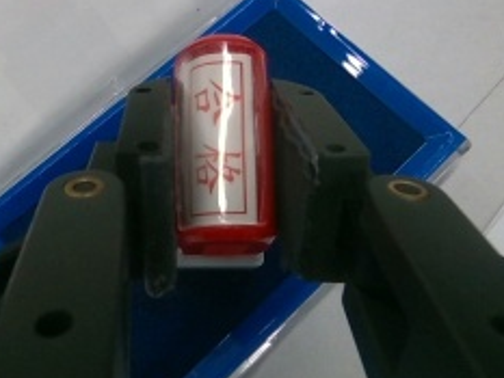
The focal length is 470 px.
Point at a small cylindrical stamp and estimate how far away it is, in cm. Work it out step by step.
Position in the image: (223, 173)
Opposite edges: (218, 35), (227, 259)
Size in pixels = sqrt((227 - 218)^2 + (259 - 35)^2) = 224 px
Physical size ≈ 5.1 cm
Distance from the camera = focal length * physical size / size in pixels = 470 * 5.1 / 224 = 10.7 cm
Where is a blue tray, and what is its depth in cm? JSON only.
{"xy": [202, 329], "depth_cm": 12.9}
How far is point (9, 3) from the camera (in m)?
0.182
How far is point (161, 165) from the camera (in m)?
0.083
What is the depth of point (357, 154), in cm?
8.1
